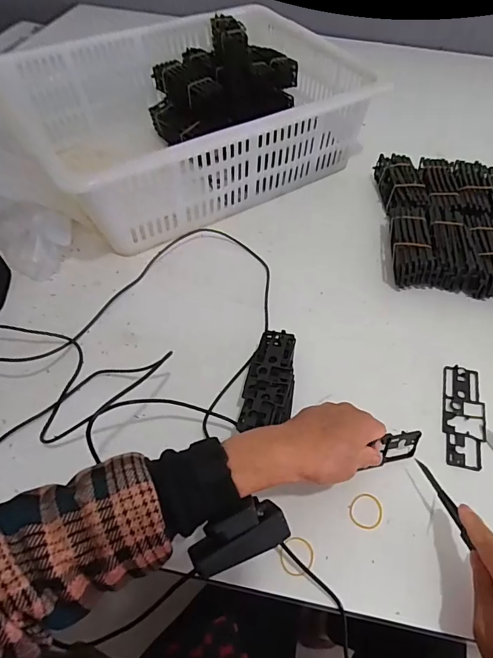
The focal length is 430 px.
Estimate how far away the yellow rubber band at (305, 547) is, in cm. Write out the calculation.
Edge pixels: (295, 536), (295, 577)
True span ≈ 3.6 cm
Apparent span = 577 − 536 = 41 px
Distance from the camera = focal length × true span ÷ apparent span = 430 × 3.6 ÷ 41 = 37.8 cm
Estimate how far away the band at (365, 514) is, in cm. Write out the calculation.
Edge pixels: (366, 493), (366, 530)
True span ≈ 3.5 cm
Apparent span = 530 − 493 = 37 px
Distance from the camera = focal length × true span ÷ apparent span = 430 × 3.5 ÷ 37 = 40.7 cm
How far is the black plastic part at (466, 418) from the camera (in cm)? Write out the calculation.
Edge pixels: (464, 368), (463, 469)
True span ≈ 10.8 cm
Apparent span = √((464 − 463)² + (469 − 368)²) = 101 px
Distance from the camera = focal length × true span ÷ apparent span = 430 × 10.8 ÷ 101 = 46.0 cm
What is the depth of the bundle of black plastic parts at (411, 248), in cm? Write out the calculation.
Edge pixels: (407, 208), (416, 287)
True span ≈ 10.9 cm
Apparent span = √((416 − 407)² + (287 − 208)²) = 80 px
Distance from the camera = focal length × true span ÷ apparent span = 430 × 10.9 ÷ 80 = 58.6 cm
